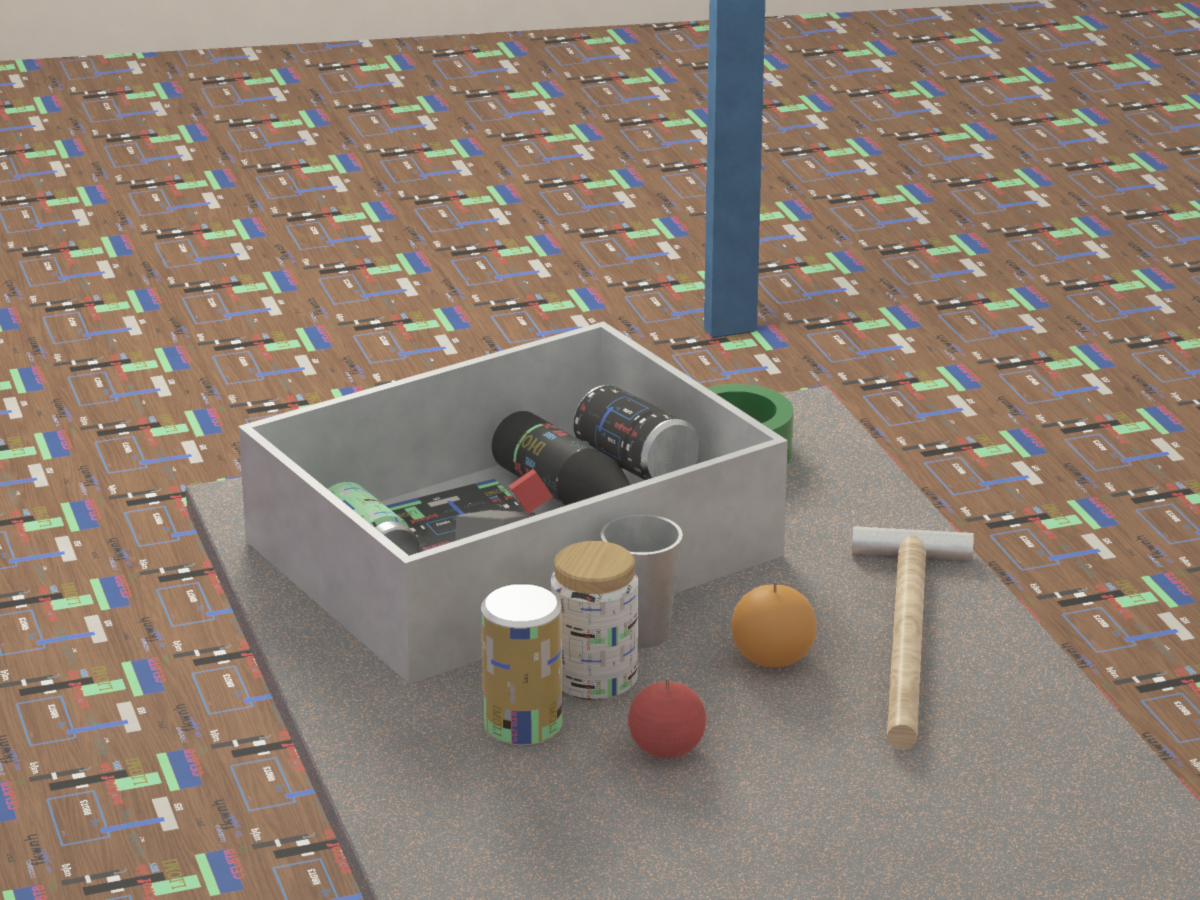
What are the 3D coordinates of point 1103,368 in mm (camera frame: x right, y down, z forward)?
(772, -125, 4764)

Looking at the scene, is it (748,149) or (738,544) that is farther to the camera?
(748,149)

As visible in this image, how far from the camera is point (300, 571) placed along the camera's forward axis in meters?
2.802

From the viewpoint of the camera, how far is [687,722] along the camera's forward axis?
99.84 inches

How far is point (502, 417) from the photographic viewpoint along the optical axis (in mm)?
2994

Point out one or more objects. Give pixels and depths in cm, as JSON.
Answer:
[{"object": "hammer", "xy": [908, 611], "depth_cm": 272.6}, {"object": "can", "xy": [522, 665], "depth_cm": 254.1}]

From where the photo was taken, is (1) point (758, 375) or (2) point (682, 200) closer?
(1) point (758, 375)

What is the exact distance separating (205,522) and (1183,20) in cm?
366.9

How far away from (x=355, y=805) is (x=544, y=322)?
2.455 metres

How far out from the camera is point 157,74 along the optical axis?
231.19 inches

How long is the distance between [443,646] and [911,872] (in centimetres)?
48.0

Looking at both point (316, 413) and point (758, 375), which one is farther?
point (758, 375)

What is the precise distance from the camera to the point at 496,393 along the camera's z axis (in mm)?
2978

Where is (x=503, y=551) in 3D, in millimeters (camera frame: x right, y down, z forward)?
(-83, 87, 2669)

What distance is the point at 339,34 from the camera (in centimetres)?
602.4

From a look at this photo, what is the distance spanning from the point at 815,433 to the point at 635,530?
1.328ft

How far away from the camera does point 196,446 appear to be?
453.9cm

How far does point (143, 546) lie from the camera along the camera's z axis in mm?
4278
